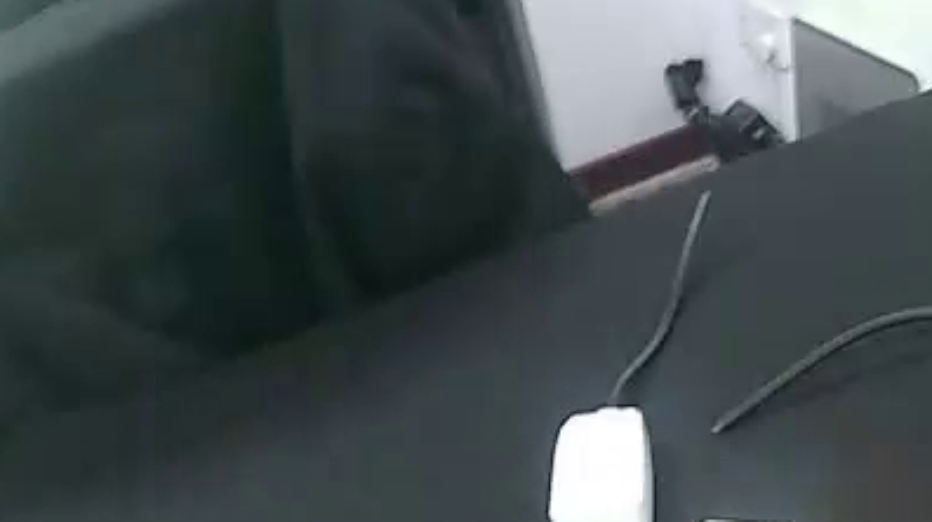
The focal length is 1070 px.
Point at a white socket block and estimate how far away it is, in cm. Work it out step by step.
Location: (603, 454)
Edge pixels: (551, 480), (653, 480)
Apparent size = 653 − 551 = 102 px
True size ≈ 3.2 cm
Depth = focal length × true size ÷ apparent size = 1070 × 3.2 ÷ 102 = 33.6 cm
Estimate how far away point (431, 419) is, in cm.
41.2
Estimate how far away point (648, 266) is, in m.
0.443
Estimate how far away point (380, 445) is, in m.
0.408
